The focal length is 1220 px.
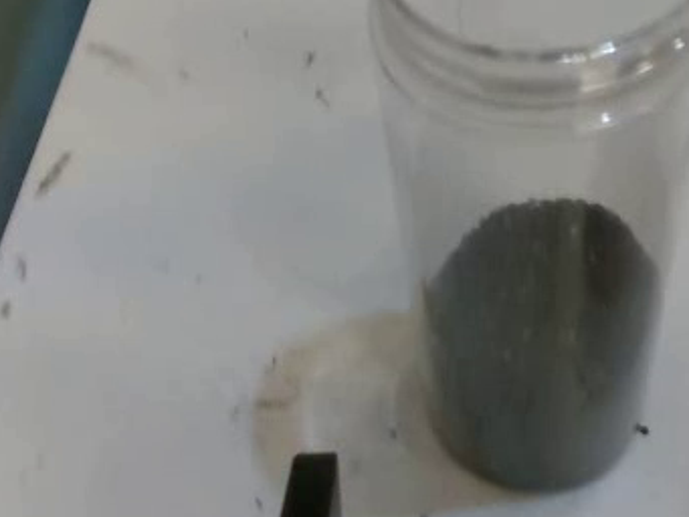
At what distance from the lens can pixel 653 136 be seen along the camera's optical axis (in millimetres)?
227

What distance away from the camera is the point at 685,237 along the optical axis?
383 millimetres

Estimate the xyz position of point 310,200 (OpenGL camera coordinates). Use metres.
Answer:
(-0.012, 0.019, -0.409)

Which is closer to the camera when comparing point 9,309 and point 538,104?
point 538,104

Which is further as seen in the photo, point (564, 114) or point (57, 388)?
point (57, 388)

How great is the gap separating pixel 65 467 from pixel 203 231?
90mm

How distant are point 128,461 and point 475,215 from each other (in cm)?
17.0

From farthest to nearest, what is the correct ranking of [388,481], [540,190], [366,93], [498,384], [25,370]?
[366,93], [25,370], [388,481], [498,384], [540,190]

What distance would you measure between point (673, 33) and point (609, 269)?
6.5cm

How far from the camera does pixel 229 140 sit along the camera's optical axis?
1.404 feet

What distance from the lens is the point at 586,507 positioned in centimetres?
34.0

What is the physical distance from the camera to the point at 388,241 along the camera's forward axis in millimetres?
397

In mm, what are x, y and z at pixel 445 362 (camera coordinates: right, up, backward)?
(25, -26, -304)

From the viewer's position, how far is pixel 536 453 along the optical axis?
32.3 cm

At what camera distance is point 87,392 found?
0.381 metres

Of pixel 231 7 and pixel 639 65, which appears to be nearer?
pixel 639 65

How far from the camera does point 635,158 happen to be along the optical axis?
0.752 feet

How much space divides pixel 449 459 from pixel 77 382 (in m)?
0.119

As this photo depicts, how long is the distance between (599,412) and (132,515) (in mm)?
139

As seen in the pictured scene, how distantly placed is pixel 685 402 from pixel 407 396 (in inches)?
3.21

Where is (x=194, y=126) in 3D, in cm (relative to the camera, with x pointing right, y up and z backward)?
(-5.3, 4.7, -43.3)

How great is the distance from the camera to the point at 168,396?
37.6 cm

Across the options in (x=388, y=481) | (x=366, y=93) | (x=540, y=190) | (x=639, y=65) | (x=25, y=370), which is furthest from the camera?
(x=366, y=93)
